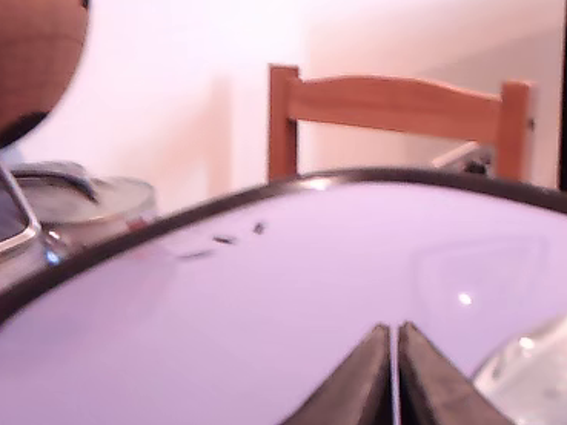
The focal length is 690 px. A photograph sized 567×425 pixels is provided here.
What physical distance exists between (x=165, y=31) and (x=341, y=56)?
0.328m

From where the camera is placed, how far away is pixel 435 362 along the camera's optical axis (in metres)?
0.110

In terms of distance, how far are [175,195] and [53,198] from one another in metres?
0.293

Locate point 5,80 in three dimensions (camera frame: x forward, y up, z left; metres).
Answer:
(0.460, 0.084, 0.173)

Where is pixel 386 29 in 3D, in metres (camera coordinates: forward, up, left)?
(1.135, 0.305, -0.170)

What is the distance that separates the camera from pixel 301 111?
0.860 m

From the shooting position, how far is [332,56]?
1052 millimetres

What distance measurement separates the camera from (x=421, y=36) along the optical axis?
3.979 feet

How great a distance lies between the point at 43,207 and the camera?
23.37 inches

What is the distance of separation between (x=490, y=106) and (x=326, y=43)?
408mm

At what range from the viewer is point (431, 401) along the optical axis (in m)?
0.098

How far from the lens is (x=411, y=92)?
0.766 m

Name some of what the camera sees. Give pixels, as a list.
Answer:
- lid [331, 341]

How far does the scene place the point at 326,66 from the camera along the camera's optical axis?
3.442 ft

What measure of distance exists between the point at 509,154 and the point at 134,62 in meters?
0.433
